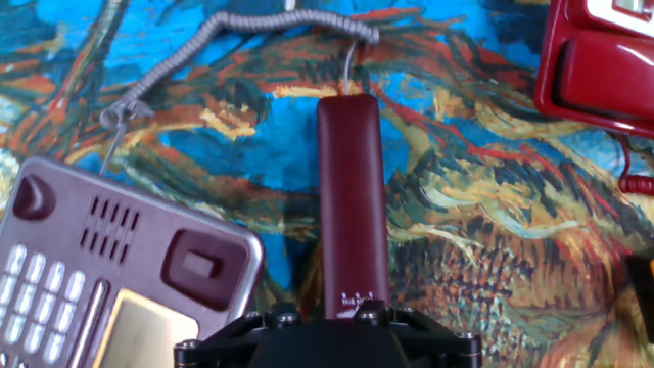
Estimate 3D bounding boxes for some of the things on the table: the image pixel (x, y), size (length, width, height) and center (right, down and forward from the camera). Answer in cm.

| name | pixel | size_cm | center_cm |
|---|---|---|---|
| gray coiled cord | [115, 117] | [22.9, 7.6, 3.5] | [-7.8, -9.5, 35.6] |

